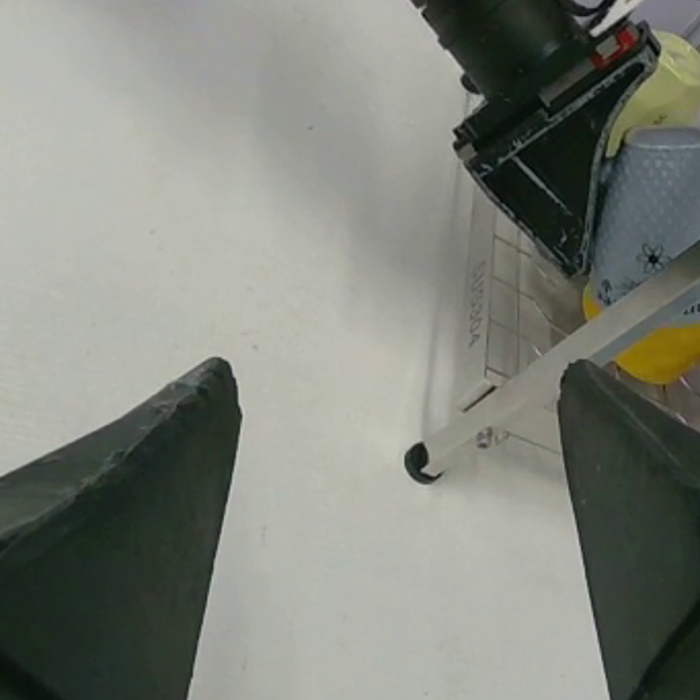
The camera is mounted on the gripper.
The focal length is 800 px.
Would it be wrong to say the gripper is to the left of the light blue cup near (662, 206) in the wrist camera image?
no
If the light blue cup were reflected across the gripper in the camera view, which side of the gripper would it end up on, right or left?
left
